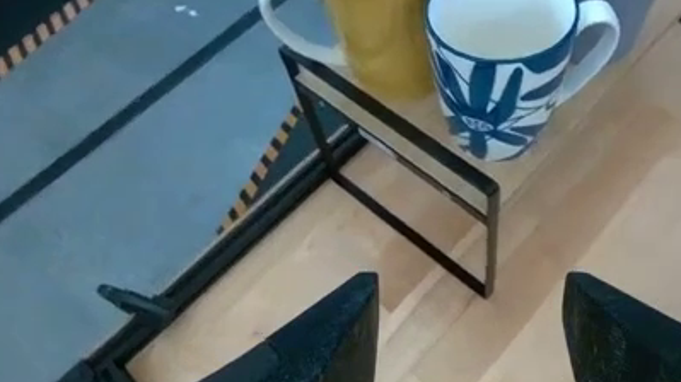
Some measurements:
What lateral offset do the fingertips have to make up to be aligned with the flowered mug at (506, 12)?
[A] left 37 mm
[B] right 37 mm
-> B
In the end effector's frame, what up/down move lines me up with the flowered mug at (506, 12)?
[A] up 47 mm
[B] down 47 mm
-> A
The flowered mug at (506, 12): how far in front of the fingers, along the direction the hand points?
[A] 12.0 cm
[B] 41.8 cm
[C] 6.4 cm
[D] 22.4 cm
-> D
